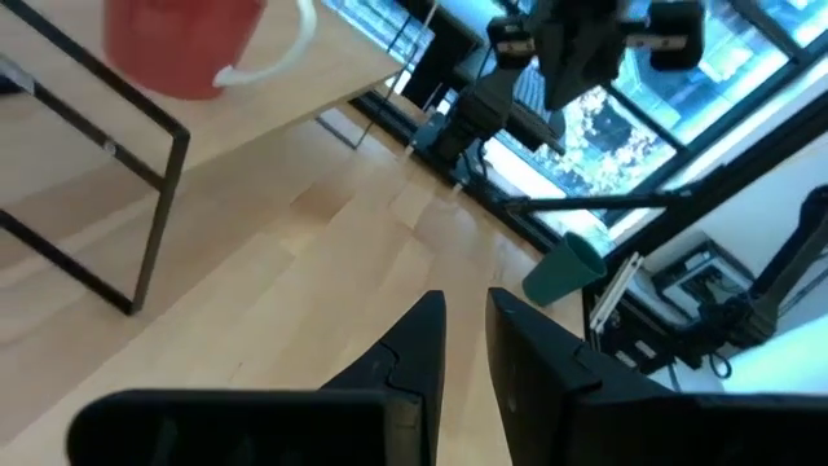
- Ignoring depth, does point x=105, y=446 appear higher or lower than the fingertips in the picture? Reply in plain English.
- In the picture, point x=105, y=446 appears lower than the fingertips.
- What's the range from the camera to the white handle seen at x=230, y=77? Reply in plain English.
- It's roughly 28.1 cm from the lens.
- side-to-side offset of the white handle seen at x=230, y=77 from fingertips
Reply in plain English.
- 13.7 cm to the left or so.
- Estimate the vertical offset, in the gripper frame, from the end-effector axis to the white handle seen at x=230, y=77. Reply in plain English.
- 6.1 cm up relative to the gripper axis.
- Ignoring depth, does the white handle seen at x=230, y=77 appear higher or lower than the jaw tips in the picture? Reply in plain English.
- In the picture, the white handle seen at x=230, y=77 appears higher than the jaw tips.
